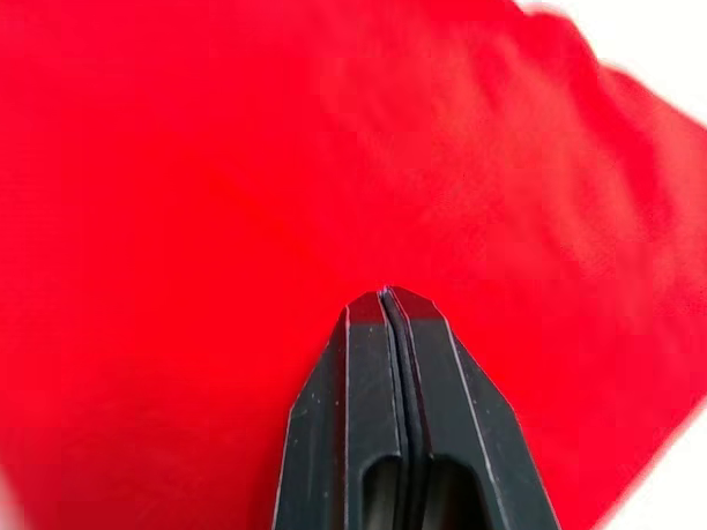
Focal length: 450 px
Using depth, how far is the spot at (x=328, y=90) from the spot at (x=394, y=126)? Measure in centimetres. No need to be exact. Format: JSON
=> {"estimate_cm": 2}
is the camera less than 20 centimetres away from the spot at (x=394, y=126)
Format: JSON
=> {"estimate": true}
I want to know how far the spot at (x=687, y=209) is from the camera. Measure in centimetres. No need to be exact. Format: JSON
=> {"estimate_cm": 13}
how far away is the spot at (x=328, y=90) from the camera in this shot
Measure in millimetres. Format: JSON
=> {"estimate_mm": 127}
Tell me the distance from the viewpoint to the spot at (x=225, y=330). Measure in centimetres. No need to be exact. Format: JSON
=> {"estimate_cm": 9}
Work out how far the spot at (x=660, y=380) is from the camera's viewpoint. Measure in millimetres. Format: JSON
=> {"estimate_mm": 109}
